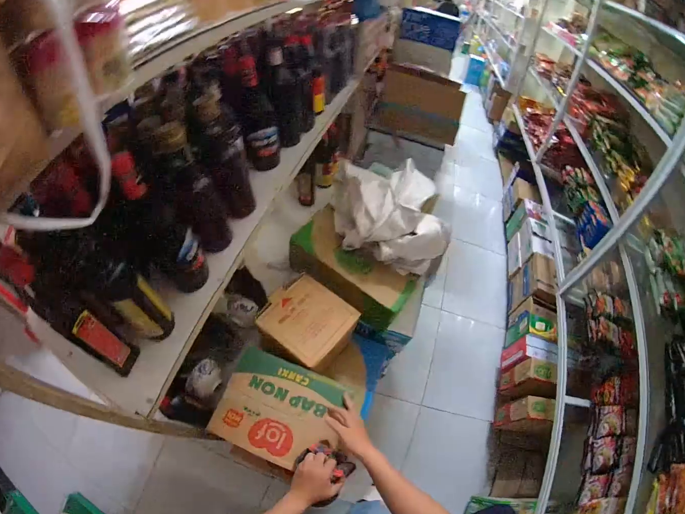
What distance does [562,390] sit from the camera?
81.2 cm

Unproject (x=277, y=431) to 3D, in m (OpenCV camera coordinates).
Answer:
(-0.120, 0.343, 0.540)

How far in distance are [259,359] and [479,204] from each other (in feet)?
7.313

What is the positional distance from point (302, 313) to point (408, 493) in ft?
1.492

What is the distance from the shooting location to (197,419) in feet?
1.785

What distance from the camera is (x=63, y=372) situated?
14.98 inches

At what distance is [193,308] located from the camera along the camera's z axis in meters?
0.482

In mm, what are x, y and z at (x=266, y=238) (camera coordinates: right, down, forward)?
(-248, -62, 1006)

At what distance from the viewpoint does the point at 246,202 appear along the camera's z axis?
1.972 feet

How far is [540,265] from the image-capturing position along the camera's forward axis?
4.248ft

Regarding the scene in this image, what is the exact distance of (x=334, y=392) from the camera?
598 mm

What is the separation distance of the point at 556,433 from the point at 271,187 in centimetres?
113.3

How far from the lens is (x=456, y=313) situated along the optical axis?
156.3cm

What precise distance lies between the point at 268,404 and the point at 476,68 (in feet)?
11.505

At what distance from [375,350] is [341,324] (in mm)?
249

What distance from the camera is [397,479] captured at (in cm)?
38.4

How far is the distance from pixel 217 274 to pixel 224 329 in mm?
292

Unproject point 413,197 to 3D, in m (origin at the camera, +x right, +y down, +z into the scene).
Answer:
(0.185, -0.154, 0.789)
